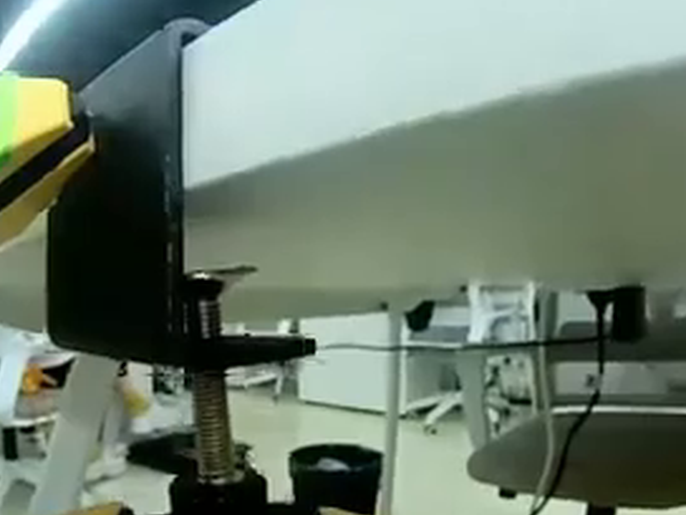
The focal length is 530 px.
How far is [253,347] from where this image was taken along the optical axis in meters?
0.09

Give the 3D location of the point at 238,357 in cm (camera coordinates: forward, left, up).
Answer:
(8.7, 1.7, -1.7)

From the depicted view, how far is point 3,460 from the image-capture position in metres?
1.33

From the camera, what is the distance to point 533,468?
809mm

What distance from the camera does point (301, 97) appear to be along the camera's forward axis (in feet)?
0.21

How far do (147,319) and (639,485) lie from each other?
0.86 metres

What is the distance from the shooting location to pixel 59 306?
9.7cm

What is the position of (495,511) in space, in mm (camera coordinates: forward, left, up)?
(1466, -503, -765)

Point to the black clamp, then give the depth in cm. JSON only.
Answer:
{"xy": [122, 205], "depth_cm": 8.3}

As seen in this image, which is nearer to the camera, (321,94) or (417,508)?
(321,94)

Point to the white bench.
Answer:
[609, 23]

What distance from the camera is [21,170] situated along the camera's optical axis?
0.262 ft

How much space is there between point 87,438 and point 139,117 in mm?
630

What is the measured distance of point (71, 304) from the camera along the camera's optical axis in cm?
9.4

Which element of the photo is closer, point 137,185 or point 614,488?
point 137,185

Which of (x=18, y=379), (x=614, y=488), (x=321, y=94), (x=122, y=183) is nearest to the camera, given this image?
(x=321, y=94)

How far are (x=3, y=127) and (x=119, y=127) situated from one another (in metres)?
0.02

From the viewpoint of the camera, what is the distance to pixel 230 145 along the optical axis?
7.1cm
